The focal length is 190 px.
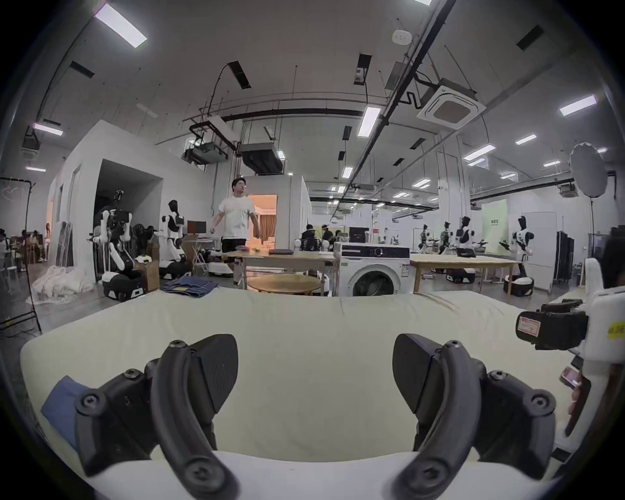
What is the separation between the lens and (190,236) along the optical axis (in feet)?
13.946

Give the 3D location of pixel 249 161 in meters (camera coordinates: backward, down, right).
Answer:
(-5.035, -2.714, -1.914)

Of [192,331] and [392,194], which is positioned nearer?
[192,331]

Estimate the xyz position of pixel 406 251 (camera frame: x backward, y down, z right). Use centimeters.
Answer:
(-137.9, 0.9, 75.4)

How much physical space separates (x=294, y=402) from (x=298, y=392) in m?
0.030

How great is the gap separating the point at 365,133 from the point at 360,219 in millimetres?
4527

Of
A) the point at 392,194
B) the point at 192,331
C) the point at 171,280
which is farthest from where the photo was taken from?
the point at 392,194

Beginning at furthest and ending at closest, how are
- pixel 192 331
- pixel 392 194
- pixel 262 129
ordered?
pixel 392 194 > pixel 262 129 > pixel 192 331

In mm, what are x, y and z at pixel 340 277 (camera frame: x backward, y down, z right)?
(-1399, 208, 212)

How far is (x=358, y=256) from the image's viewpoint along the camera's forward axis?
1380 mm

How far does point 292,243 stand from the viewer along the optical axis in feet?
20.722

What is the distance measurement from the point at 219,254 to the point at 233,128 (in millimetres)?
4619

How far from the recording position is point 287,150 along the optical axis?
7806 mm

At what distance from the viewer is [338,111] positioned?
126.86 inches

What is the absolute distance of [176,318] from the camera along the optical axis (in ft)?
1.738

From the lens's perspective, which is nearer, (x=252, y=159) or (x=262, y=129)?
(x=252, y=159)

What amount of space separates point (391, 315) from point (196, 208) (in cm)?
598.6

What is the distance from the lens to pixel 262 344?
48.0 cm

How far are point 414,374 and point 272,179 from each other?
678.7cm

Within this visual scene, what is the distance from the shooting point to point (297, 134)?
6634 mm

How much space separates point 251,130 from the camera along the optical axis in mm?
5851

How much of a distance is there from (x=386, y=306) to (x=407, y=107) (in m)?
6.332

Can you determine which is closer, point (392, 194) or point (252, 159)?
point (252, 159)
